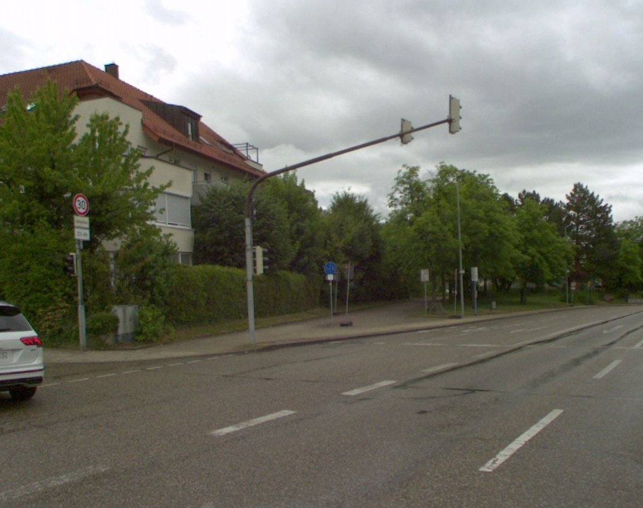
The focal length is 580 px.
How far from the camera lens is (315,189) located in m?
37.6

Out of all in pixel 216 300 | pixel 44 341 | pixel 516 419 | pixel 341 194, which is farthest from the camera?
pixel 341 194

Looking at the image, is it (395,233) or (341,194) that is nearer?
(395,233)

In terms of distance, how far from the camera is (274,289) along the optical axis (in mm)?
29848

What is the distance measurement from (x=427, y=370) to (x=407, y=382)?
4.67 feet

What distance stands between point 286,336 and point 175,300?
413cm

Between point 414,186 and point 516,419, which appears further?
point 414,186

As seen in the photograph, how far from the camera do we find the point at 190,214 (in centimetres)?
2880

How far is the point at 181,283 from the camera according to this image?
20.6 metres

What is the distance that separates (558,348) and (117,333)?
12.3 meters

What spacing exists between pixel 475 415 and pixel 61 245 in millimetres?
13989

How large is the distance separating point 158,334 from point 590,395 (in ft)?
44.7

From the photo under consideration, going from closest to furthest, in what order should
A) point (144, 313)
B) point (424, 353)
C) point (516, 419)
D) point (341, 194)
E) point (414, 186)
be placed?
point (516, 419) → point (424, 353) → point (144, 313) → point (414, 186) → point (341, 194)

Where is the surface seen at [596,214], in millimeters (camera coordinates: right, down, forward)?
(33905, -4695, 72379)

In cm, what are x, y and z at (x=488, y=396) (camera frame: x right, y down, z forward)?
(243, 206, 835)

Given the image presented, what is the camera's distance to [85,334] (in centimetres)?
1645

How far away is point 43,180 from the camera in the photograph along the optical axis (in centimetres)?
2036

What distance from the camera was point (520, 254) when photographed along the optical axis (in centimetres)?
4732

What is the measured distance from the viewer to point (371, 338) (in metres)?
21.0

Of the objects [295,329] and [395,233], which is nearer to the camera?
[295,329]

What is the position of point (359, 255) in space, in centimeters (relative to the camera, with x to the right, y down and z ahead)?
(293, 20, 4478)

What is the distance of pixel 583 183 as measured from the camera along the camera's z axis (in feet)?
245

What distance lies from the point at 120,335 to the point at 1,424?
9603 millimetres
